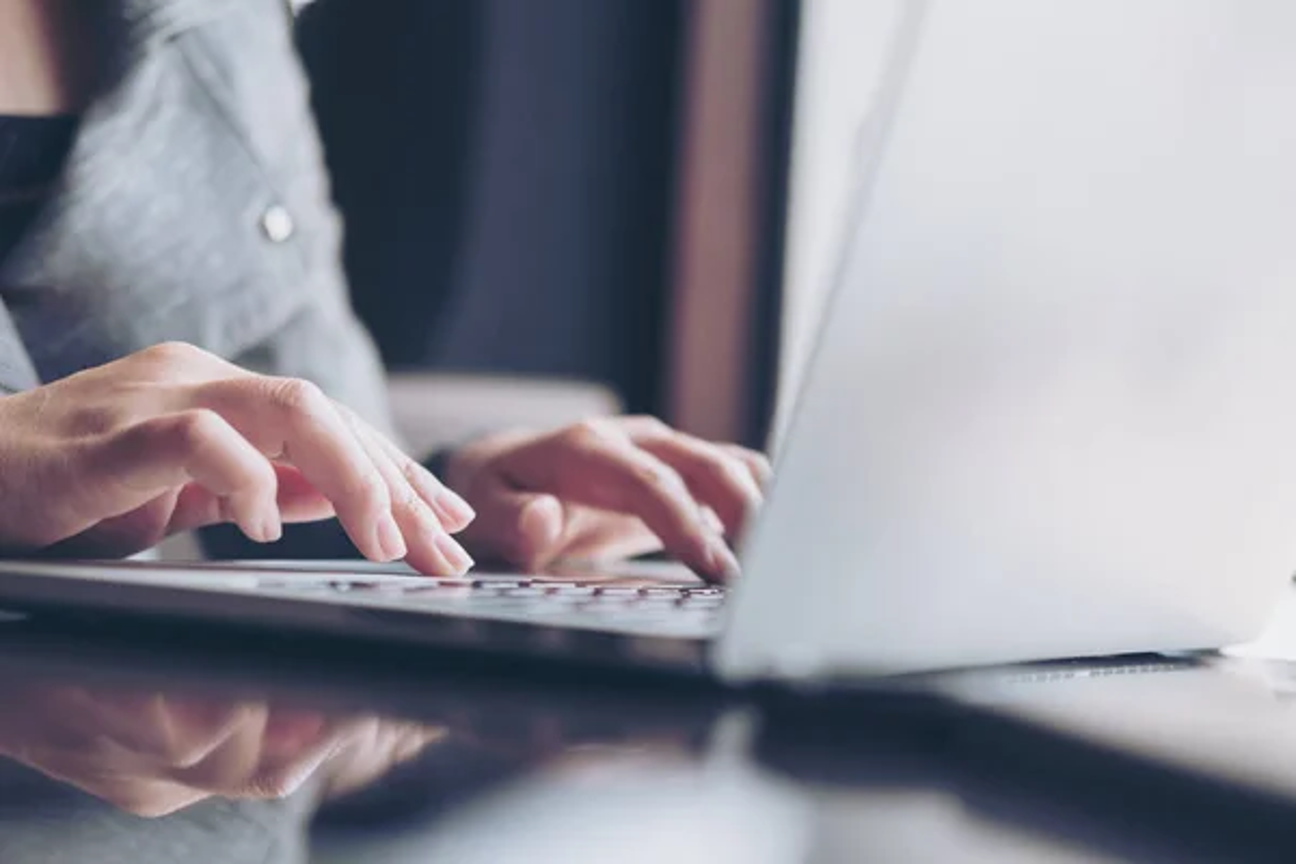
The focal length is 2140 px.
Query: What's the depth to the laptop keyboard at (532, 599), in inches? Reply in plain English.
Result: The depth is 31 inches.
